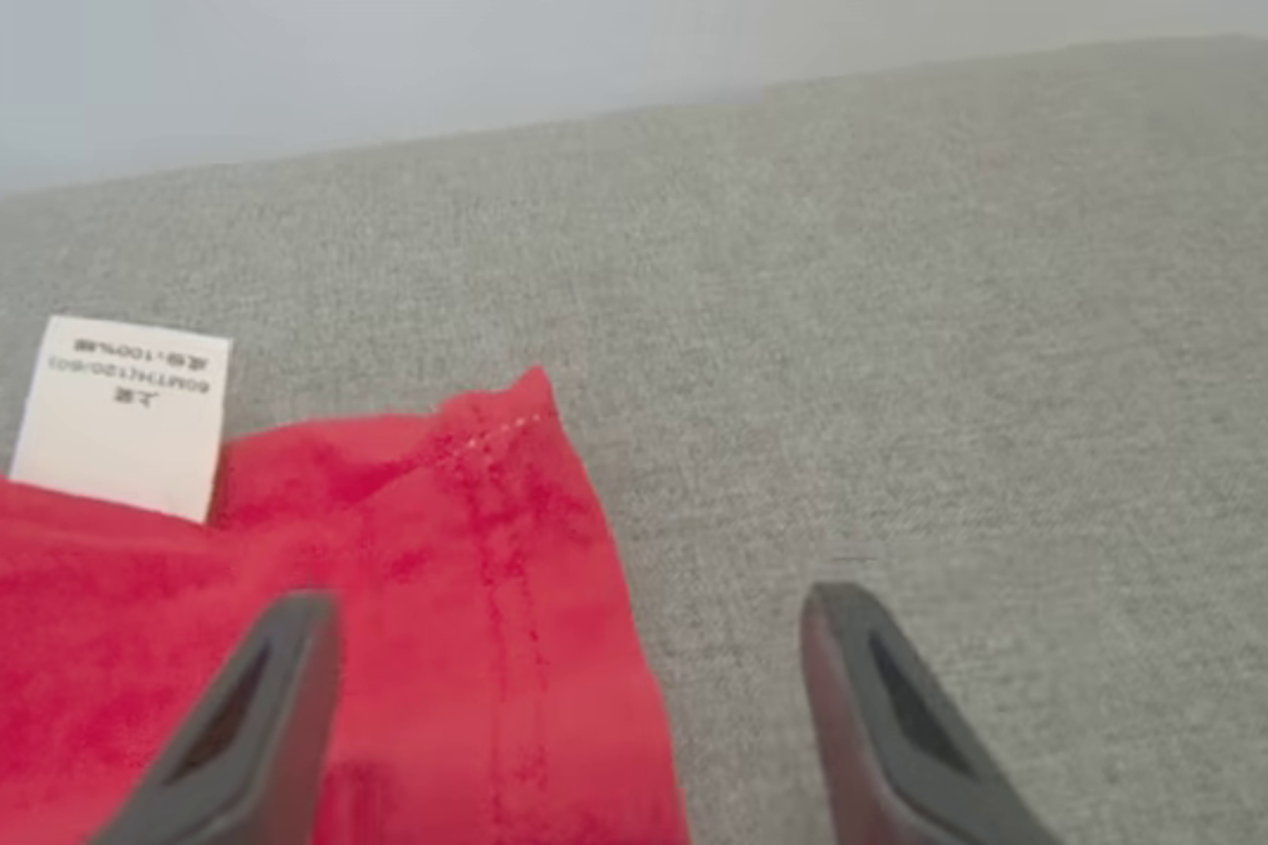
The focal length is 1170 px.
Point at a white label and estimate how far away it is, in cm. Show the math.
Position in the image: (119, 423)
Opposite edges: (32, 390), (220, 432)
Span in pixels = √((220 - 32)² + (432 - 390)²) = 193 px
Actual span ≈ 2.8 cm
Depth = focal length · actual span / span in pixels = 1170 · 2.8 / 193 = 17.0 cm
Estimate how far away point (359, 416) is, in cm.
18.7
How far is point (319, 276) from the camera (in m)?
0.223
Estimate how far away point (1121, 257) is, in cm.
21.8
